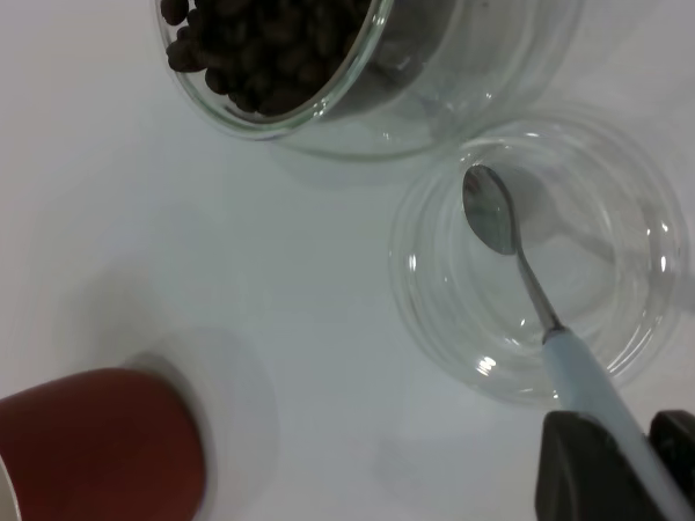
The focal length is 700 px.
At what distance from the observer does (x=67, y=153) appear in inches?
15.25

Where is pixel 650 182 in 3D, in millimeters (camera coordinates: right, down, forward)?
(83, -22, 197)

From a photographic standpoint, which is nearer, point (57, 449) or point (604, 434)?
point (604, 434)

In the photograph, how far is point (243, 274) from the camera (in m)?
0.306

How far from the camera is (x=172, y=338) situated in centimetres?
34.2

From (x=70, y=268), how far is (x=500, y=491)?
0.892 ft

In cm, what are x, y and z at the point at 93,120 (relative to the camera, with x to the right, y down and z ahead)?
(-13.2, -7.3, 36.9)

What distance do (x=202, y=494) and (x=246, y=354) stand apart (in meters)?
0.080

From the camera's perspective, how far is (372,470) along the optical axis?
27.0cm

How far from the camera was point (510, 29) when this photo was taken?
22.0 centimetres

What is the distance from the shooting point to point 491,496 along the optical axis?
23.7cm

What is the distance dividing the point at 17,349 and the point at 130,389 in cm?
16.1

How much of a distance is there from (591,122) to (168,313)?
0.218 metres

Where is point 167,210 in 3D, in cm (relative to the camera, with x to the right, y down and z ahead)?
(-8.6, -2.4, 33.6)

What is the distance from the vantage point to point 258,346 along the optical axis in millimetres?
304

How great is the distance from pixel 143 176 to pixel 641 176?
0.770 ft

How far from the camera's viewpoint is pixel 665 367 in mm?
198

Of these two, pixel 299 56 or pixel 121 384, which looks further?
pixel 121 384

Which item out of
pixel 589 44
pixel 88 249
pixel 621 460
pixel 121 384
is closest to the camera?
pixel 621 460

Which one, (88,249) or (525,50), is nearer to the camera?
(525,50)

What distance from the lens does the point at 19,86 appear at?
0.415 meters

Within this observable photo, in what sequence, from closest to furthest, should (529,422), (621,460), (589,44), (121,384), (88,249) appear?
(621,460), (589,44), (529,422), (121,384), (88,249)

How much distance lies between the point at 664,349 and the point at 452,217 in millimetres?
77
